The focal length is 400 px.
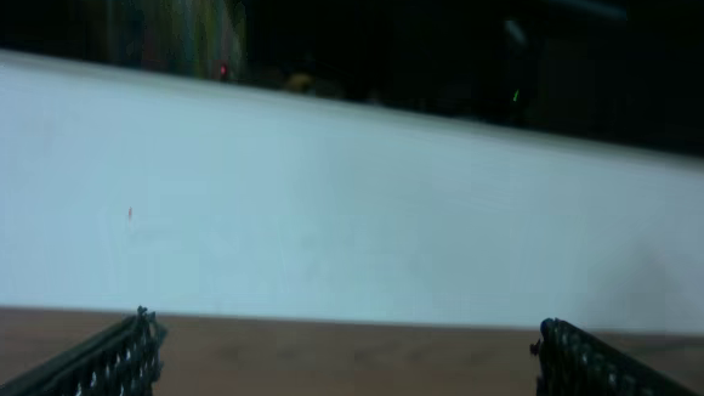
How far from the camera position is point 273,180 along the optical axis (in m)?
0.605

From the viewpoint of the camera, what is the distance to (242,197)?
601 mm

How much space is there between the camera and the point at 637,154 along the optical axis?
765 mm

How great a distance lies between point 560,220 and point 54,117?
849mm

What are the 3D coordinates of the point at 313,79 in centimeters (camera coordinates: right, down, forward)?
(-6.5, -20.1, 67.2)

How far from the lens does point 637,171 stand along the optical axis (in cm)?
76.7

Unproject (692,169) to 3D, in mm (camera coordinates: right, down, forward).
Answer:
(699, -59, 791)

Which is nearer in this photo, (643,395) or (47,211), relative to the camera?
(643,395)

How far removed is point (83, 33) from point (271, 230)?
0.400 metres

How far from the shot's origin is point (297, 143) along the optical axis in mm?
599

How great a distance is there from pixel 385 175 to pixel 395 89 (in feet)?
0.572

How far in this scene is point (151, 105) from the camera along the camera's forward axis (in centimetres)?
54.6

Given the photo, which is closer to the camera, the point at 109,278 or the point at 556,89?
the point at 109,278

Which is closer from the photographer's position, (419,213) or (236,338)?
(236,338)

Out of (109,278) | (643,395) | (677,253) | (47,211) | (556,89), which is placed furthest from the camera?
(677,253)

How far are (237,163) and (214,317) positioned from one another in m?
0.260

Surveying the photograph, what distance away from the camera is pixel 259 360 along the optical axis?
0.564 meters

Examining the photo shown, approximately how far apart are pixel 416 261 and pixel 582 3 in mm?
594

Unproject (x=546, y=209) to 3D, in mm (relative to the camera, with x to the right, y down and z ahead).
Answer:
(372, 22, 745)

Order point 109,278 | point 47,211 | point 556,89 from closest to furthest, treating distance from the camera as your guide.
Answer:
point 47,211
point 109,278
point 556,89

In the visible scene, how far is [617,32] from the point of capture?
783 mm

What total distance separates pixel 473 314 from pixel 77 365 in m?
0.776

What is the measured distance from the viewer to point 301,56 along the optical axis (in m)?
0.660
